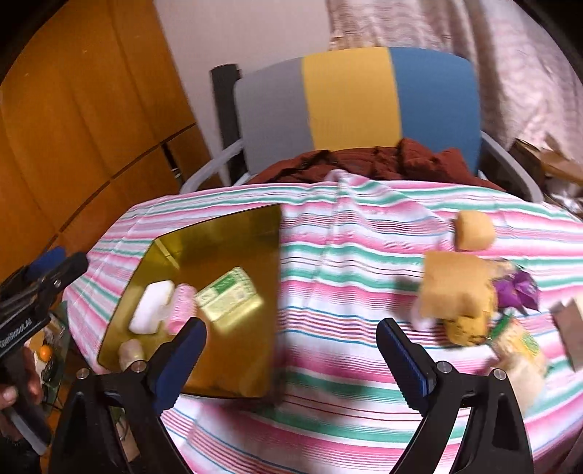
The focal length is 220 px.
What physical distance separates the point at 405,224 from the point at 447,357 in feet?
0.704

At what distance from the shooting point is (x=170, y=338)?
273 millimetres

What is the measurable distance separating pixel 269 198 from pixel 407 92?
0.717 m

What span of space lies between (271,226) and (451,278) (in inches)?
10.95

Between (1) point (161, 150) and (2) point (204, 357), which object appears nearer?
(2) point (204, 357)

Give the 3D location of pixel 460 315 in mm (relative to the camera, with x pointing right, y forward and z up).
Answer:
(157, 158, -55)

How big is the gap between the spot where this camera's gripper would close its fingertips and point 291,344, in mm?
118

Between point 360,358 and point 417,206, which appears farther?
point 417,206

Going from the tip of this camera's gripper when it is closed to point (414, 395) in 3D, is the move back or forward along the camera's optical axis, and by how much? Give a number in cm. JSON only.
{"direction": "back", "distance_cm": 6.6}

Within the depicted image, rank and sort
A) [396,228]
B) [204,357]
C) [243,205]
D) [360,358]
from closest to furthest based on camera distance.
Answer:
[360,358]
[204,357]
[396,228]
[243,205]

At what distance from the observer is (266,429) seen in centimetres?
16.8

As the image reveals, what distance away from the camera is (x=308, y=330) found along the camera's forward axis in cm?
23.9

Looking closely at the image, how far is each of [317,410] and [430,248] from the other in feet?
0.838

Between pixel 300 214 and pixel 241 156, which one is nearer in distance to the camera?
pixel 300 214

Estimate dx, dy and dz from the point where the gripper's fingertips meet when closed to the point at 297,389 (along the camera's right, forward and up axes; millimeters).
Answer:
(6, 64, -95)

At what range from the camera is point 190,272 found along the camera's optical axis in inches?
14.30

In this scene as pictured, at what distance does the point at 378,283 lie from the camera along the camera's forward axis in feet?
0.864

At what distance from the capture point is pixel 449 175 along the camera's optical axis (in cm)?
36.3

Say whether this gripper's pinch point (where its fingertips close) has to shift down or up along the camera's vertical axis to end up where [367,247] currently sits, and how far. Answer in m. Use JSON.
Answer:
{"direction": "up", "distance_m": 0.048}

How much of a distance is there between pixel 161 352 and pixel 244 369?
173 millimetres

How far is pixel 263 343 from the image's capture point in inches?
9.53

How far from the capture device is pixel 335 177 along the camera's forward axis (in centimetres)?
48.1

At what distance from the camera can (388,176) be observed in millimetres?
606

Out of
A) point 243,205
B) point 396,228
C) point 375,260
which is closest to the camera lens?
point 375,260

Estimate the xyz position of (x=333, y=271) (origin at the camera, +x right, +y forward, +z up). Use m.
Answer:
(0.055, 0.285, -0.021)

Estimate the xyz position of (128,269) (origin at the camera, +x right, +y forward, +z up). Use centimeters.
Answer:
(-39.3, 44.0, -3.5)

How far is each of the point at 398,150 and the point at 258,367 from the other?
758 millimetres
